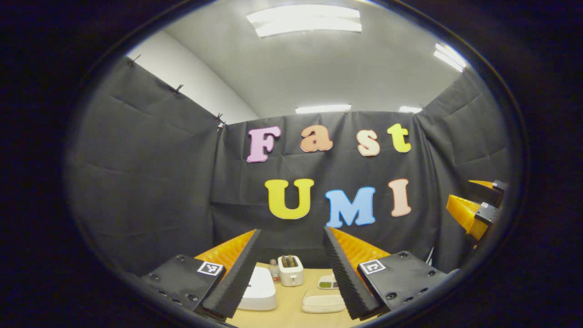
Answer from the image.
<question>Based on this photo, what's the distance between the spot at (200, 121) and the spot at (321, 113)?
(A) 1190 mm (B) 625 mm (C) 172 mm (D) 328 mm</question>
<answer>A</answer>
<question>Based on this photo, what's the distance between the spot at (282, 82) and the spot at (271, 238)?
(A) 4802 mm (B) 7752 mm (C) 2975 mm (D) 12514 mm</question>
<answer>C</answer>
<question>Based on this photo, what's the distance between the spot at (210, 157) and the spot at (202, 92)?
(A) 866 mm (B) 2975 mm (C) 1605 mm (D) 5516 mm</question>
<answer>C</answer>
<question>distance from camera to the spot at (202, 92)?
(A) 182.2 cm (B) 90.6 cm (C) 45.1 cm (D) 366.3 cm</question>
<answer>A</answer>
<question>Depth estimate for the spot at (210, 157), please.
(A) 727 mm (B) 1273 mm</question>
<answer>B</answer>
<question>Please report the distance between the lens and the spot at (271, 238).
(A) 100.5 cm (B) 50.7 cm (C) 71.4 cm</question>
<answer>A</answer>
